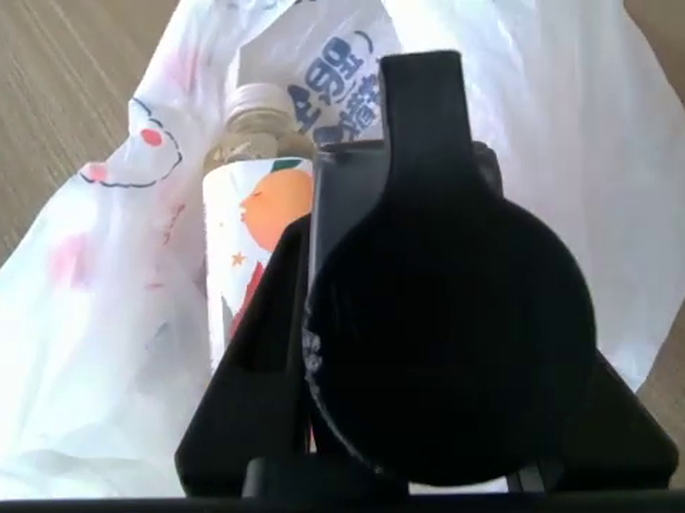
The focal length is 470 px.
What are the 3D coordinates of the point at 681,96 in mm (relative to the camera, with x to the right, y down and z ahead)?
(200, -95, 271)

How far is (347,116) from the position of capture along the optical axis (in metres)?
0.250

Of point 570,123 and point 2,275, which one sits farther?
point 2,275

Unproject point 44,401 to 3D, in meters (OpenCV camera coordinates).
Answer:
(-0.105, 0.051, 0.166)

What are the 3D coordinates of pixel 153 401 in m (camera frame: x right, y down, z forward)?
(-0.077, 0.060, 0.193)

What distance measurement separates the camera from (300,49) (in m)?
0.248

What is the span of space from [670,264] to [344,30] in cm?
18.4

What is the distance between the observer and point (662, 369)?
223mm

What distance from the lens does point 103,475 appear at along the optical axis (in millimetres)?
147

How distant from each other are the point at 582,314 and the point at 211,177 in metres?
0.186

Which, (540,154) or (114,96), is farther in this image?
(114,96)

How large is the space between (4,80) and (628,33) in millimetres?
390

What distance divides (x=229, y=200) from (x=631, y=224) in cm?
15.5

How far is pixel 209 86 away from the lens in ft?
0.817

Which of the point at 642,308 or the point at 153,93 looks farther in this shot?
the point at 153,93

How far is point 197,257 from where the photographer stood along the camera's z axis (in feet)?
0.802

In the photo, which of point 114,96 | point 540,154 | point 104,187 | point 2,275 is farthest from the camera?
point 114,96

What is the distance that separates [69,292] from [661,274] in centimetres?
22.7

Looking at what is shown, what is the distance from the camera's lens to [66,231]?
0.214 meters

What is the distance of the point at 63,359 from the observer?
0.594 feet

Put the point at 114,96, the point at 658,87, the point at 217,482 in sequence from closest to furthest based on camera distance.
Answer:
the point at 217,482, the point at 658,87, the point at 114,96

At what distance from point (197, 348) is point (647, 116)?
0.667ft

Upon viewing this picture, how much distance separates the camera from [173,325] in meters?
0.220
